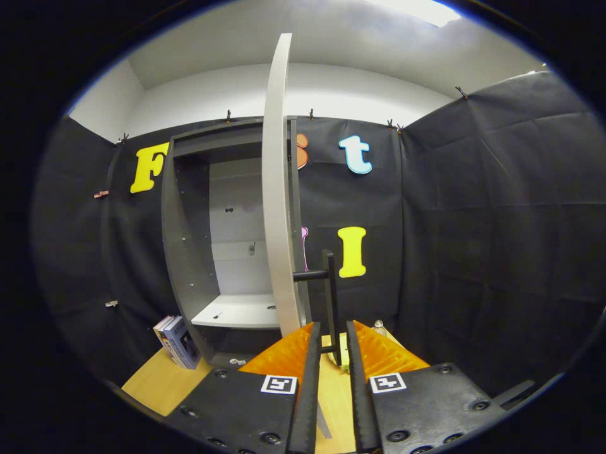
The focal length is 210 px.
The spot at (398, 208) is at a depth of 116 cm.
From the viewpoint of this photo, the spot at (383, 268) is 115 cm away.
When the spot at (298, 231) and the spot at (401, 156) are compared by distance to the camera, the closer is the spot at (298, 231).
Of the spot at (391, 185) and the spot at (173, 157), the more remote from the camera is the spot at (391, 185).
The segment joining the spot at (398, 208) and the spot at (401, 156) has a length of 41 cm.
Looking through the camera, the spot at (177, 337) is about 54 cm away.
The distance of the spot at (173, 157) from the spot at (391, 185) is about 113 cm.
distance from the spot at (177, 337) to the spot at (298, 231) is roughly 63 cm
